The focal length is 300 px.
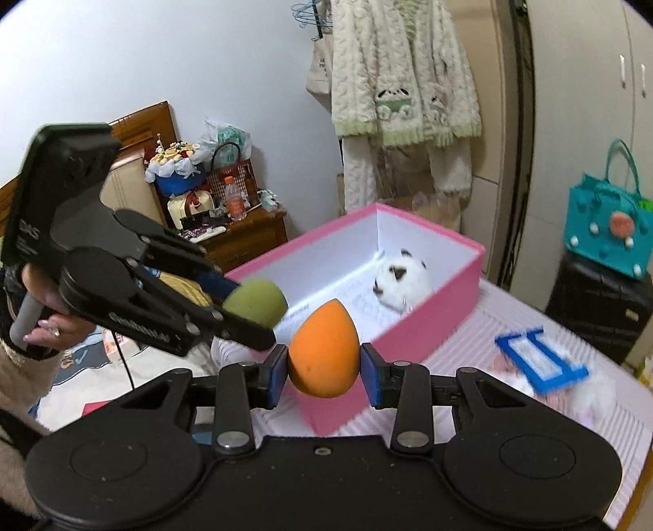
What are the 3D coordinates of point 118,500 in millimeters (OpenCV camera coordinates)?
(-35, 37, 33)

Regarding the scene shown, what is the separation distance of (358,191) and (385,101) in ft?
1.090

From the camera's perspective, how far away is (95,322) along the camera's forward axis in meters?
0.121

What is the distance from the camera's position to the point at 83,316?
0.118m

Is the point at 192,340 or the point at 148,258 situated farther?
the point at 148,258

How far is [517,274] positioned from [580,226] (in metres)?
0.455

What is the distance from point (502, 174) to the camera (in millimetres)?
1020

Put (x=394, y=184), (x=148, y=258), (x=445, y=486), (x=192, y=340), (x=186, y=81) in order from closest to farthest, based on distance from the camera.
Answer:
1. (x=445, y=486)
2. (x=192, y=340)
3. (x=148, y=258)
4. (x=186, y=81)
5. (x=394, y=184)

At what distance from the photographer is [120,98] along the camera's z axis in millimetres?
905

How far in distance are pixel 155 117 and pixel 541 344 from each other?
4.721ft

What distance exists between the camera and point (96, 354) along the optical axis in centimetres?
75.4

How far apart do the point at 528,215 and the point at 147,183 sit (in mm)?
1469

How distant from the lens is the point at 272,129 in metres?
1.323

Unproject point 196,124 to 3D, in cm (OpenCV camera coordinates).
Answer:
(-55.8, -71.1, 114.4)

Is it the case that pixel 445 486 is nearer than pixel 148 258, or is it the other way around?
pixel 445 486

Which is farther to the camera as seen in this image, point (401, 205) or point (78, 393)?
point (401, 205)

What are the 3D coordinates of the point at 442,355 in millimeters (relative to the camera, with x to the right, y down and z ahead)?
(156, 92, 364)

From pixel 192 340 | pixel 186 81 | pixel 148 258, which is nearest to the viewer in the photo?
pixel 192 340

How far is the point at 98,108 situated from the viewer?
87.2 centimetres

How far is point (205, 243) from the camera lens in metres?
1.063

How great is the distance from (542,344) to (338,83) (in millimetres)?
858

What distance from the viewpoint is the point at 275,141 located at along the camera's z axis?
136.6cm

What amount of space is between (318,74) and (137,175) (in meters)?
0.923
